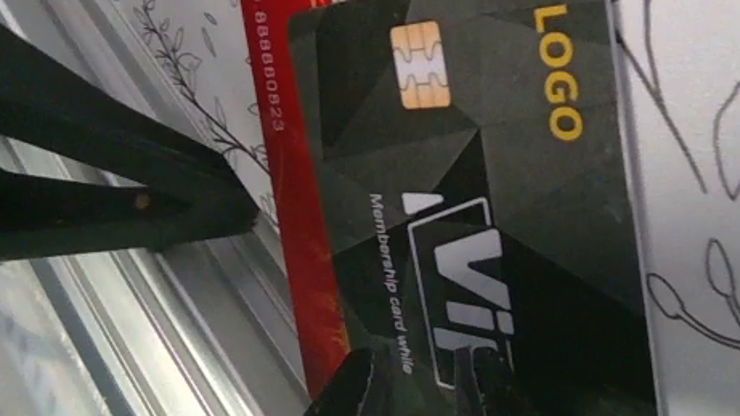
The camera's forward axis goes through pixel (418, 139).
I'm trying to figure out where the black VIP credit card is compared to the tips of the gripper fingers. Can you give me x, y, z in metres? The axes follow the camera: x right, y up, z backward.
[0.003, 0.043, 0.008]
